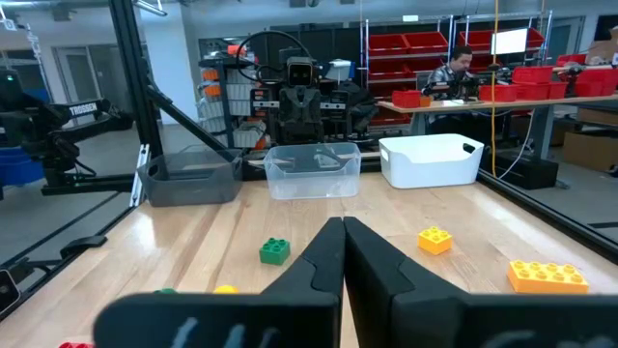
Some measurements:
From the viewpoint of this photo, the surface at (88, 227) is 226 cm away.
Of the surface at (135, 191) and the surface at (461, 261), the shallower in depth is the surface at (461, 261).
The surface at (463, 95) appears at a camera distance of 237 cm.
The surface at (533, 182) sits 244 cm from the camera.
